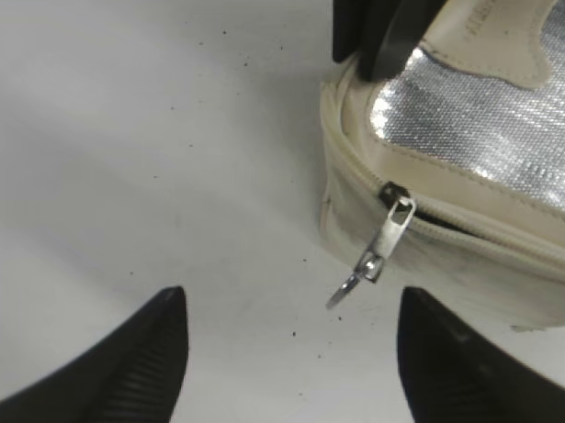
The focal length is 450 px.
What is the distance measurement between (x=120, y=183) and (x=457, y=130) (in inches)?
8.34

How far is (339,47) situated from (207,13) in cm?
20.3

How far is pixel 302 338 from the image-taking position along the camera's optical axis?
258 millimetres

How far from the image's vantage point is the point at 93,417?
0.07 meters

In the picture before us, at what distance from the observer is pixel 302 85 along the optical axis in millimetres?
302

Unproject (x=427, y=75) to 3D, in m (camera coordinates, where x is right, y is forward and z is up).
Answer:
(0.048, 0.150, 0.045)

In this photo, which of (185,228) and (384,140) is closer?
(384,140)

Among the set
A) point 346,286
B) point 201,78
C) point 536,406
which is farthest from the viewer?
point 201,78

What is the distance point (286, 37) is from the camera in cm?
31.3

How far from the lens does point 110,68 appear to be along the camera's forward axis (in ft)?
1.01

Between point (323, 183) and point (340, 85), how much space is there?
137mm

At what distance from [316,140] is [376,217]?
0.494ft

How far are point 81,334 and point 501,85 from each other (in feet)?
0.80

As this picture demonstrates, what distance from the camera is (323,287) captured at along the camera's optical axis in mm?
266

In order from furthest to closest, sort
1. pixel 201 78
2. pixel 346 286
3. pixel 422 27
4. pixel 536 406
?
pixel 201 78, pixel 346 286, pixel 422 27, pixel 536 406

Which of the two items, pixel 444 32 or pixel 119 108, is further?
pixel 119 108

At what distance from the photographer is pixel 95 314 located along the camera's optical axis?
0.26 m

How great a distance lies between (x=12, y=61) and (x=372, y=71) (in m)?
0.28

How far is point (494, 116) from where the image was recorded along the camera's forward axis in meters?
0.15

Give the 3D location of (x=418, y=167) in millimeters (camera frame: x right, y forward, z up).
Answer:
(42, 140, 14)

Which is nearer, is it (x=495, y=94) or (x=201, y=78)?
(x=495, y=94)

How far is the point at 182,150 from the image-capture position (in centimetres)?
29.1

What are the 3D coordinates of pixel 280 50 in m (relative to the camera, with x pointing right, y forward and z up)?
(-0.001, 0.310, 0.112)
